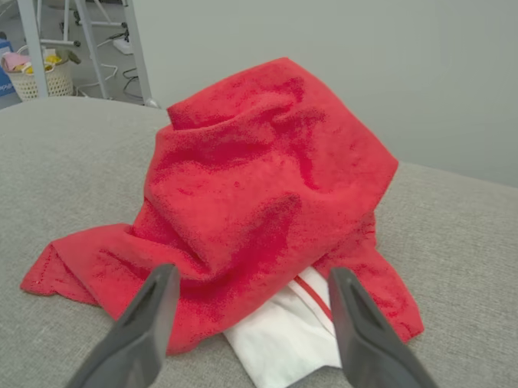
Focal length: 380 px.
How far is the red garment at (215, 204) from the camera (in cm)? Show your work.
True size ~ 14.3 cm
Opposite edges: (209, 86), (223, 329)
Size in the image = sqrt((223 - 209)**2 + (329 - 86)**2) = 243 px
Distance = focal length * true size / size in the image = 380 * 14.3 / 243 = 22.4 cm
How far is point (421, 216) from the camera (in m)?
0.297
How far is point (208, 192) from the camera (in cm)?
21.3
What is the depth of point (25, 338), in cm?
23.0
